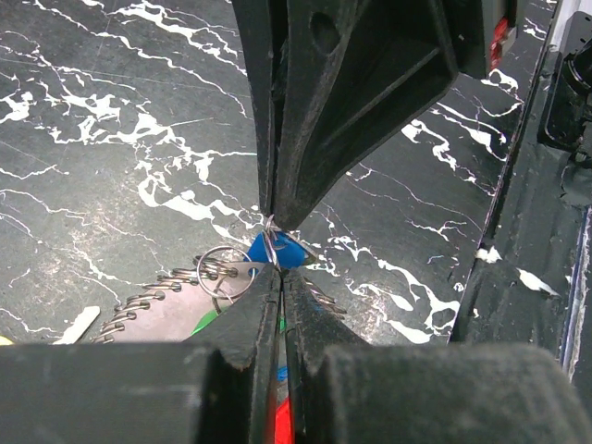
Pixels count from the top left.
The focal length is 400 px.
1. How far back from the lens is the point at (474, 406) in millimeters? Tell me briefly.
Close to 30 millimeters.
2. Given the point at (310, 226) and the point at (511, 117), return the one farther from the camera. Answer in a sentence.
I think the point at (511, 117).
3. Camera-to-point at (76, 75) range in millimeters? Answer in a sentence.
That's 282 millimeters.
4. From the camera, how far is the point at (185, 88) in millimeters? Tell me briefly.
Maybe 294 millimeters.
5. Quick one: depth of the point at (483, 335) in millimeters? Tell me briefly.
About 252 millimeters.
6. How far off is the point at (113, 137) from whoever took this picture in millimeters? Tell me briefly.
265 millimeters from the camera.
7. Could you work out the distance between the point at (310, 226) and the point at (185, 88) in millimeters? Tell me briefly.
140 millimeters or so.
